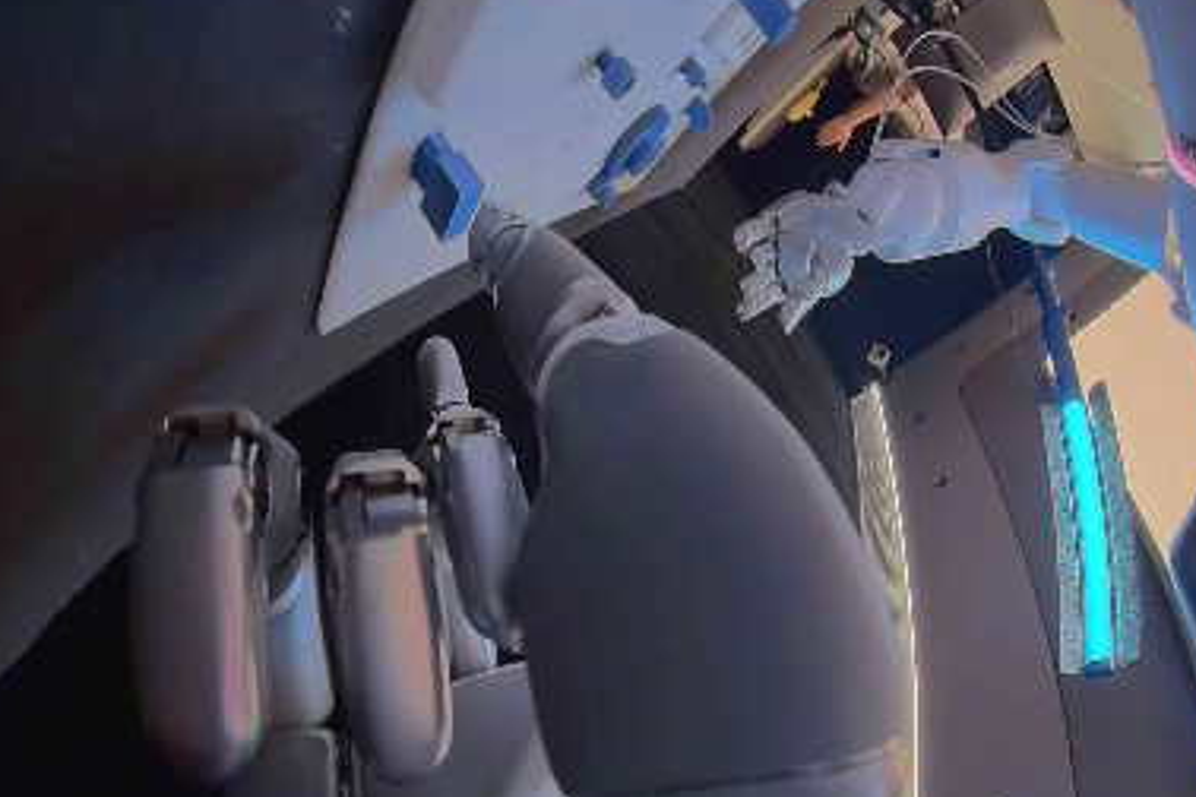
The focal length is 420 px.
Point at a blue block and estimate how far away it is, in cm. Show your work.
Position in the image: (450, 188)
Endpoints: (421, 201), (471, 167)
Apparent span = sqrt((471 - 421)^2 + (201 - 167)^2) = 60 px
Physical span: about 2.0 cm
Distance from the camera = focal length * physical span / apparent span = 420 * 2.0 / 60 = 14.0 cm
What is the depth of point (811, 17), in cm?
35.9
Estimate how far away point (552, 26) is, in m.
0.108
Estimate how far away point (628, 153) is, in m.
0.285
